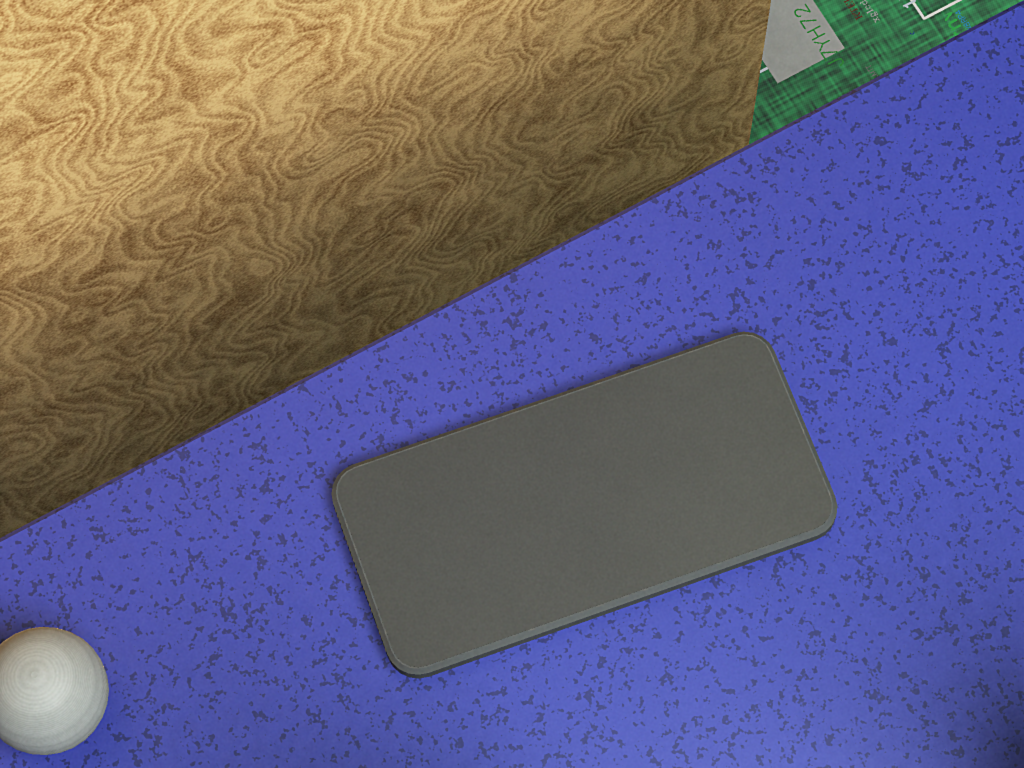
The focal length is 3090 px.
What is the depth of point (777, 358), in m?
1.011
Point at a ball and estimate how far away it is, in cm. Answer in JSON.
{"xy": [49, 690], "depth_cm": 94.2}
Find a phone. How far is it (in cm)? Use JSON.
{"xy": [582, 504], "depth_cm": 99.3}
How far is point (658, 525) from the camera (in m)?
0.991
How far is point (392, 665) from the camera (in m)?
0.981
